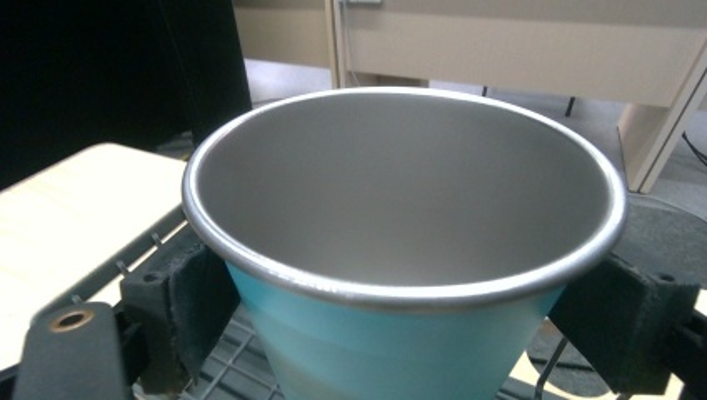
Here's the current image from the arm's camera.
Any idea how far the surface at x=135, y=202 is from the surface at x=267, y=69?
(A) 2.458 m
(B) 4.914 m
(A)
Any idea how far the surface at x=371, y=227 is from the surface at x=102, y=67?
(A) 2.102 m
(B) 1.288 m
(B)
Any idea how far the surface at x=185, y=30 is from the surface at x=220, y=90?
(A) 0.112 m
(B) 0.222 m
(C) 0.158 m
(B)
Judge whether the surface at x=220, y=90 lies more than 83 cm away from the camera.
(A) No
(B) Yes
(B)
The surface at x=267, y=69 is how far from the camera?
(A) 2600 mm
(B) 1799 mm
(A)
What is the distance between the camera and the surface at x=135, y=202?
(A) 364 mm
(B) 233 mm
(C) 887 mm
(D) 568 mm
(A)
